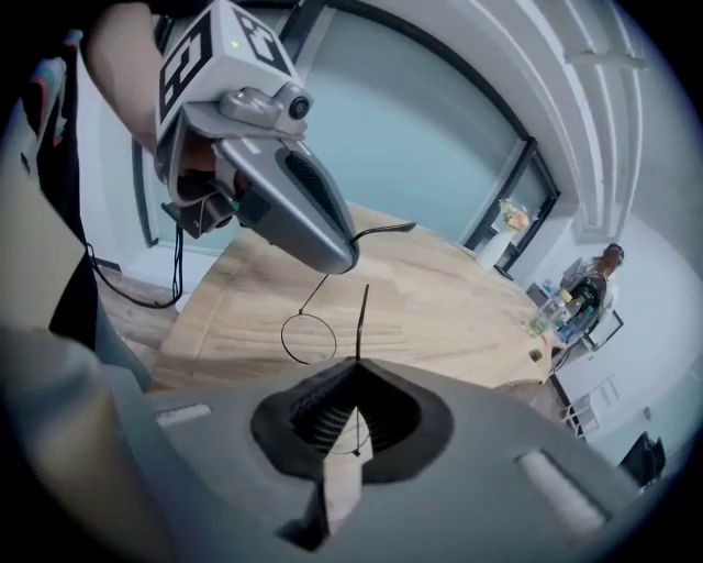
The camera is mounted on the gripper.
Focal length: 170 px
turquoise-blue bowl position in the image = turquoise-blue bowl not found
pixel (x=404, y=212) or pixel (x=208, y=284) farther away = pixel (x=404, y=212)
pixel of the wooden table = (x=461, y=308)
